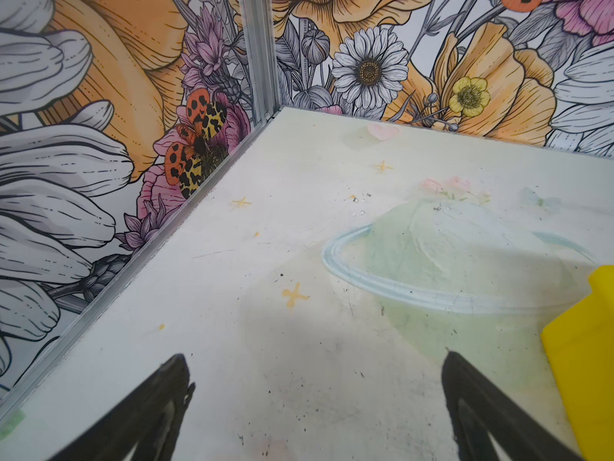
Can you see whether the point at (x=535, y=182) or the point at (x=36, y=148) is farther from the camera?
The point at (x=535, y=182)
Of the two, the point at (x=407, y=251) and the point at (x=372, y=317), which one is farther back?
The point at (x=407, y=251)
depth from camera for the point at (x=105, y=203)
0.277m
